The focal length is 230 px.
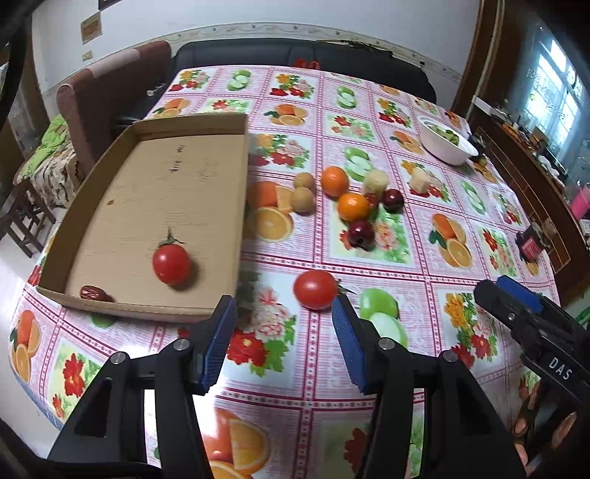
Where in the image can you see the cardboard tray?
[236,221]

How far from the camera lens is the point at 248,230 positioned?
8.95 inches

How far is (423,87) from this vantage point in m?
1.080

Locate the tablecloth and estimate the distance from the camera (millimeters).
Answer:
(424, 287), 202 millimeters

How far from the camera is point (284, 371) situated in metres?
0.150

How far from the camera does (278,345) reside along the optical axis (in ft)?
0.537

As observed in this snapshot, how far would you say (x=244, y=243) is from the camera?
218 mm

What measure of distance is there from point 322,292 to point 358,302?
0.153ft

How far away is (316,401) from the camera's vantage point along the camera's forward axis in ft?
0.445

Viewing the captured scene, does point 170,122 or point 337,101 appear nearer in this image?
point 170,122

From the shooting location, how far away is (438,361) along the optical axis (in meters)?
0.063

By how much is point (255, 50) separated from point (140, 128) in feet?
4.194

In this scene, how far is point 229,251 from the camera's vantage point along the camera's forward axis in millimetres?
206

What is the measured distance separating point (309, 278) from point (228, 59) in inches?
61.80

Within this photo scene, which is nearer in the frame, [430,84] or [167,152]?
[167,152]

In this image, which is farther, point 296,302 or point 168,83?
point 168,83

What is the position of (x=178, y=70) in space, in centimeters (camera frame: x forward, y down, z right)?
(111.6, -119.2, -72.8)

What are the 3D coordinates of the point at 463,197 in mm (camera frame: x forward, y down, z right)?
(308, -80, 323)

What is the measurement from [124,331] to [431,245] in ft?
1.107
